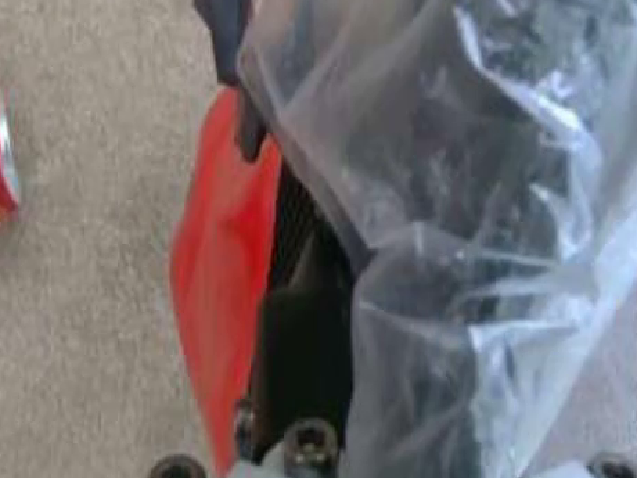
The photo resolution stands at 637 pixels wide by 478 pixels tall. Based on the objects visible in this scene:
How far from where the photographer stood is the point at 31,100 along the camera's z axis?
1.226 feet

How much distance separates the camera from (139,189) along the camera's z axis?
15.66 inches

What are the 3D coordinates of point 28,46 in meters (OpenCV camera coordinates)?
(-0.164, -0.081, 0.375)

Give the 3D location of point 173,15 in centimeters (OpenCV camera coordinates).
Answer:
(-8.9, -10.2, 41.4)

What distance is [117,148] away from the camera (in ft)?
1.291

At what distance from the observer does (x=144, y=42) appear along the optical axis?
15.93 inches

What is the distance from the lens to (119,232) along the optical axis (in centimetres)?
39.1

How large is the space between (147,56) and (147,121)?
0.030 metres

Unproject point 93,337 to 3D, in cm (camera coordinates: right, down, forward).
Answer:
(-13.0, 4.3, 38.1)

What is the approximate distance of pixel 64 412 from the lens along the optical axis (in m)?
0.372

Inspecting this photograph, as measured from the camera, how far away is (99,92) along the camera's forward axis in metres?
0.391

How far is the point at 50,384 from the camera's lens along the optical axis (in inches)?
14.53

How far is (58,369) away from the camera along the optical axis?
37.2 centimetres
